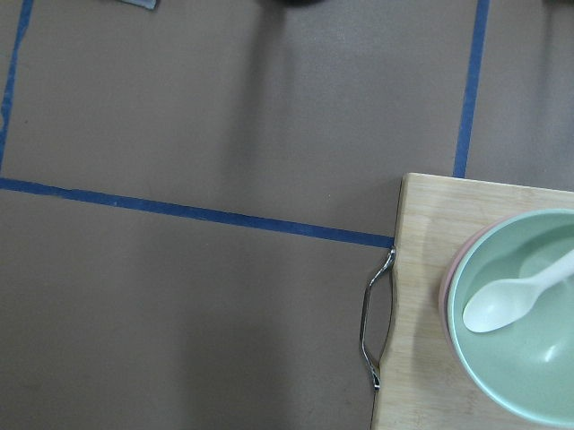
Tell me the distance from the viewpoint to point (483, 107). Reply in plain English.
About 13.9 in from the camera.
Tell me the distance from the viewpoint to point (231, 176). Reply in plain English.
About 14.1 in from the camera.
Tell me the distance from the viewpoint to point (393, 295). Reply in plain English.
About 13.6 in from the camera.
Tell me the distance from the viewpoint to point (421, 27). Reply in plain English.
About 14.1 in from the camera.
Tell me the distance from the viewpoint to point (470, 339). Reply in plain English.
About 11.8 in from the camera.
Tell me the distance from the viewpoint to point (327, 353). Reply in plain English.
About 13.7 in from the camera.
